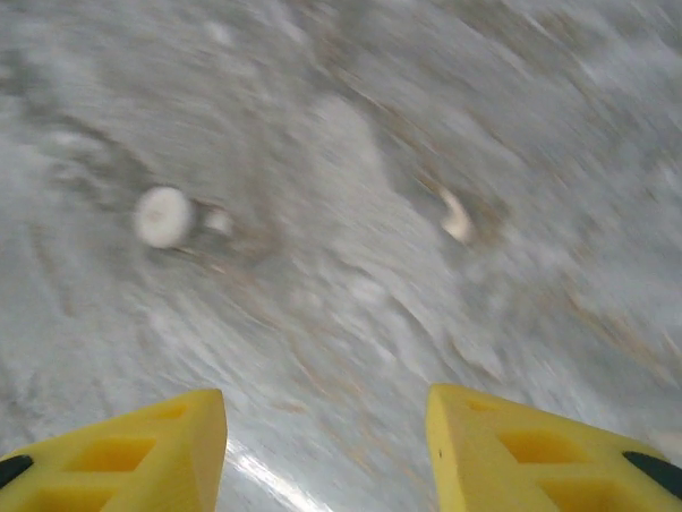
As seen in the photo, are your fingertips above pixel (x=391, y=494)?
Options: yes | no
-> yes
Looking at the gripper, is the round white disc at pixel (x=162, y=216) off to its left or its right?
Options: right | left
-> left
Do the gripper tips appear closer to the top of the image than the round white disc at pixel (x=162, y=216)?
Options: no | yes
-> no
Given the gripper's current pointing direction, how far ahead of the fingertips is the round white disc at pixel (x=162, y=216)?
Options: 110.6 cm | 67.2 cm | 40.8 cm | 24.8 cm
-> 24.8 cm
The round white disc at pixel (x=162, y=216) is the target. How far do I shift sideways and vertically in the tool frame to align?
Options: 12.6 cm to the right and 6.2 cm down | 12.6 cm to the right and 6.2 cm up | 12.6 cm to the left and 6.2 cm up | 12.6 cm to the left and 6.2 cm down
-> 12.6 cm to the left and 6.2 cm down
